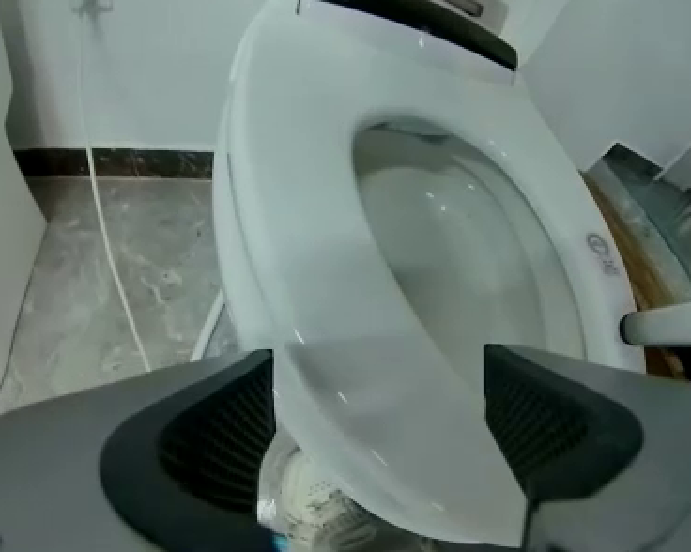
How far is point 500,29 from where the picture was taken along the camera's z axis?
11.27 inches

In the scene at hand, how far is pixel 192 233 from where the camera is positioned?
0.604 m

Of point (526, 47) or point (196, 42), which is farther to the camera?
point (196, 42)

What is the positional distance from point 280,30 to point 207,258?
49.1cm

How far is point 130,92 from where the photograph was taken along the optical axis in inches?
16.77

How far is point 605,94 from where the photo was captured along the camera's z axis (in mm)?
560

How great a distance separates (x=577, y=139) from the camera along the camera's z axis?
73.3cm

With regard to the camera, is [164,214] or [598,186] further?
[598,186]

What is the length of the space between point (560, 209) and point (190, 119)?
26.41 inches

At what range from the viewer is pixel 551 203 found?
0.241 meters

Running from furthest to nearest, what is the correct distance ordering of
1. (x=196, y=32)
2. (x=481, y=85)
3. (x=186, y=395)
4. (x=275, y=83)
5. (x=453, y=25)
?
(x=196, y=32) → (x=481, y=85) → (x=453, y=25) → (x=275, y=83) → (x=186, y=395)

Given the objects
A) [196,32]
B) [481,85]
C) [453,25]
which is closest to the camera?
[453,25]

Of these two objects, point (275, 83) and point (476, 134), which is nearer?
point (275, 83)

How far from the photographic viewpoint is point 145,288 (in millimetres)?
529

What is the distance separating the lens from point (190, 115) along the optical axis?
0.505 metres

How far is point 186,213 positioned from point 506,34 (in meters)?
0.731

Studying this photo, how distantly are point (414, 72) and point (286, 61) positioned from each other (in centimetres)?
14.0

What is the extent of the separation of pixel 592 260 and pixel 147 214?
0.796 meters

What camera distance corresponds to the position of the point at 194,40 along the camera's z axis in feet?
1.207

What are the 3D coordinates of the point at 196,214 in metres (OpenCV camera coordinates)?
(-0.349, -0.129, 0.624)

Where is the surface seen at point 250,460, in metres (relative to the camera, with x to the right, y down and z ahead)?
(-0.030, 0.059, 0.085)

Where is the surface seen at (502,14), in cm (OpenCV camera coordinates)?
(22.8, -38.4, 26.8)

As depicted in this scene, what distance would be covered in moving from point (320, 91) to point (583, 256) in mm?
276
